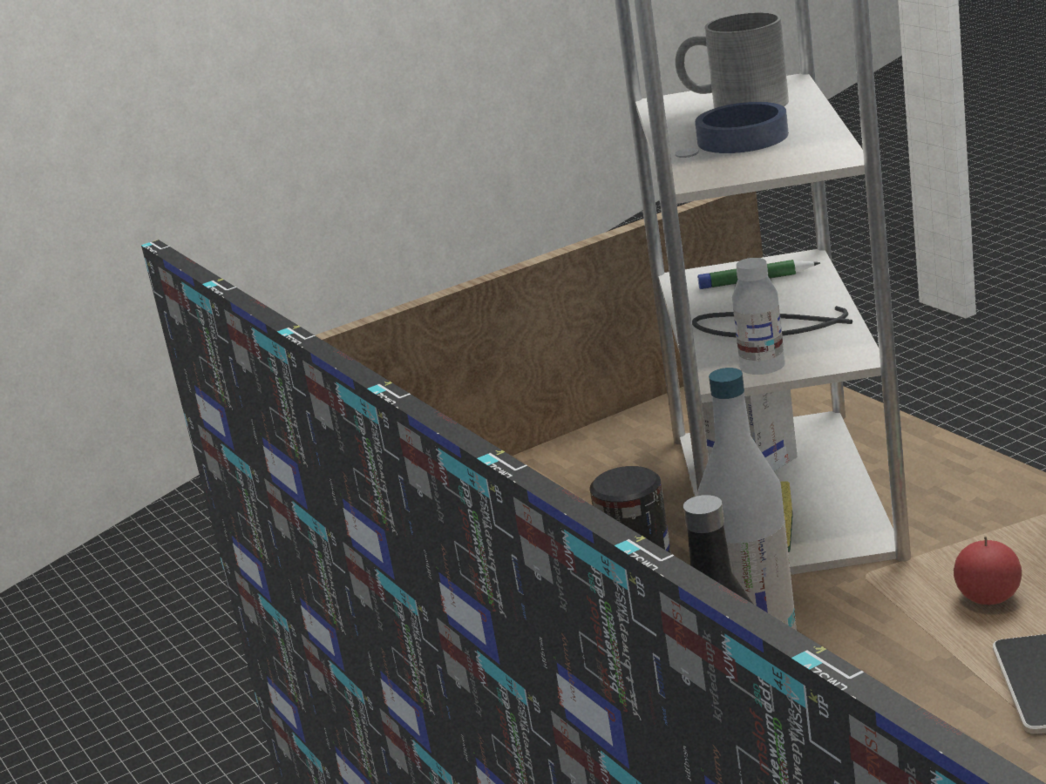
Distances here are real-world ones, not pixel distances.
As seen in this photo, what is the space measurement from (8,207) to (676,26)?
7.637ft

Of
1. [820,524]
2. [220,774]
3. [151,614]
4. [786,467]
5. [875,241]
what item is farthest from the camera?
[151,614]

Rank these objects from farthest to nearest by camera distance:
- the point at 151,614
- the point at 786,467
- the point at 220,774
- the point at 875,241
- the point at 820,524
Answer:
the point at 151,614 > the point at 220,774 > the point at 786,467 > the point at 820,524 > the point at 875,241

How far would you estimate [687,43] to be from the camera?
1.93m

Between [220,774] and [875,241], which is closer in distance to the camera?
[875,241]

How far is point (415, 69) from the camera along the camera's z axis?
446.5cm

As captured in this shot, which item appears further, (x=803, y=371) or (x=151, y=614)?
(x=151, y=614)

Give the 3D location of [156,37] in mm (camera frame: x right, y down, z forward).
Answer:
(-768, -743, 3839)

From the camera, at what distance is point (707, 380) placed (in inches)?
71.95

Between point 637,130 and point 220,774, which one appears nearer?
point 637,130

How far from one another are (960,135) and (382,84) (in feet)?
4.45

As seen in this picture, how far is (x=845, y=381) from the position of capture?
403.1 centimetres

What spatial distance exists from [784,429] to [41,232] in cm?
208.2

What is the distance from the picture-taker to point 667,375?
7.093 feet

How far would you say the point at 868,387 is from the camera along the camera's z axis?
398.9cm

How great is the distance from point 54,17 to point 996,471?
232.8 cm

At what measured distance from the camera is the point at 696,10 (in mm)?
5353

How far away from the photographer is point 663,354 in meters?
2.15

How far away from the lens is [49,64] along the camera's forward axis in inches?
143.37

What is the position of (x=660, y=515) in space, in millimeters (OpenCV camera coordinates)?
(142, 127, 1887)

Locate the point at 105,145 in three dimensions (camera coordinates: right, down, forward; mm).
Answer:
(-861, -510, 3778)

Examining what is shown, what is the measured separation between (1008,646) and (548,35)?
338.5 cm

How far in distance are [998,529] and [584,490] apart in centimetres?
48.0
